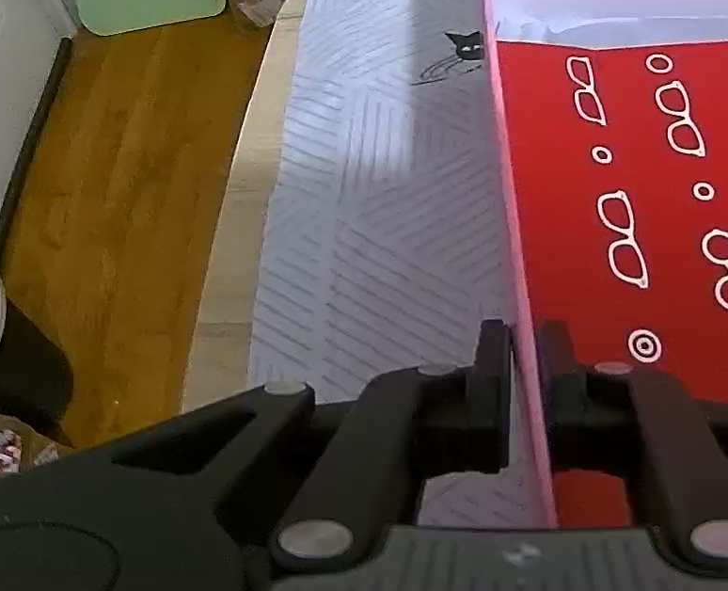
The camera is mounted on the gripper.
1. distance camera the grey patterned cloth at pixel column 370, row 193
10.3 in
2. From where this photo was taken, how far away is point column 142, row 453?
3.2 in
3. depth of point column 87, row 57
59.5 in
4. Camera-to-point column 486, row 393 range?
4.1 in
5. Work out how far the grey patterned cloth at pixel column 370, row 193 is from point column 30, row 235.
48.5 in
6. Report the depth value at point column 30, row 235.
50.8 in
